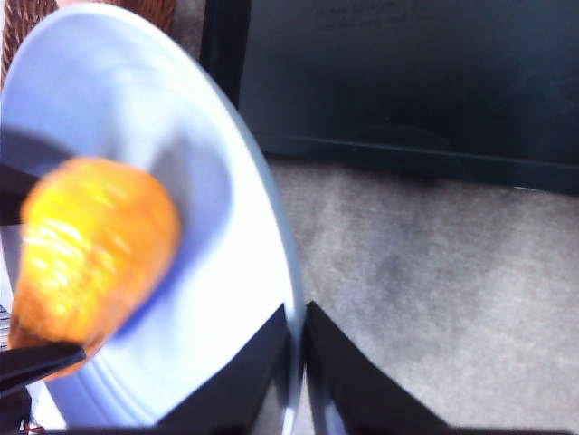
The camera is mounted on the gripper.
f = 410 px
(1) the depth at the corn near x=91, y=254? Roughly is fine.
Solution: 13 centimetres
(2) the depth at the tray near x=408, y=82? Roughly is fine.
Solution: 18 centimetres
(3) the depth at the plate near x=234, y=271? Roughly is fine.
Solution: 13 centimetres
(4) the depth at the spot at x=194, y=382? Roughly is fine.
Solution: 15 centimetres
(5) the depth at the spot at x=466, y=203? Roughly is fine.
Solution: 17 centimetres
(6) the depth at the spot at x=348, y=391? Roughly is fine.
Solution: 7 centimetres
